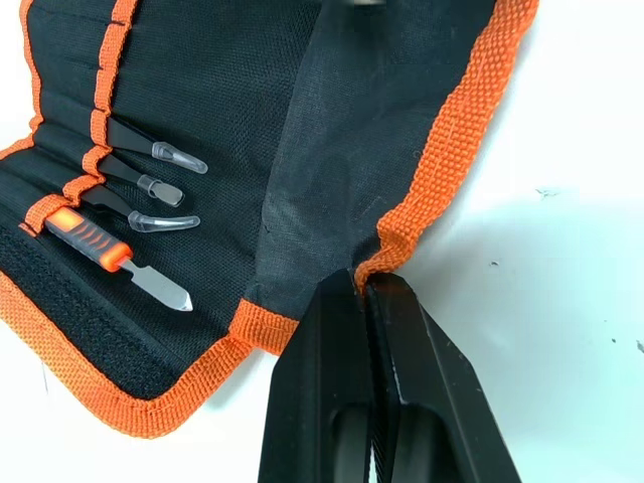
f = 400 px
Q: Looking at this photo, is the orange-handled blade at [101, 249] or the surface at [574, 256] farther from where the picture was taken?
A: orange-handled blade at [101, 249]
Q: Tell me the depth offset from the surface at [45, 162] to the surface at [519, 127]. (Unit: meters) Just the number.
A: -0.076
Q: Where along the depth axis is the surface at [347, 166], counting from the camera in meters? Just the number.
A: 0.099
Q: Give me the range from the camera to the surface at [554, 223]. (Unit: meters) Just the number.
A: 0.082
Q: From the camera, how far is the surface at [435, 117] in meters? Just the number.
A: 0.086
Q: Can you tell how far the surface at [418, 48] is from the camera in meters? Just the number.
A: 0.089
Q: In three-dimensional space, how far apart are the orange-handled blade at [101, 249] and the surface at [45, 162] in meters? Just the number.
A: 0.061
